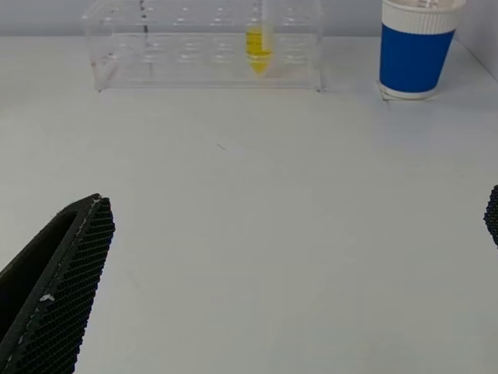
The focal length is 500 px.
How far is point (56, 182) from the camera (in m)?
0.39
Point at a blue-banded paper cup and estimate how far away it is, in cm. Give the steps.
Pixel: (419, 27)
Endpoints: (420, 98), (423, 8)
Size in pixels = sqrt((423 - 420)^2 + (98 - 8)^2) = 90 px
Real size: about 8.9 cm
Depth = focal length * real size / size in pixels = 500 * 8.9 / 90 = 49.4 cm
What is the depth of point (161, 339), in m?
0.27
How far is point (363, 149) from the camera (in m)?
0.43
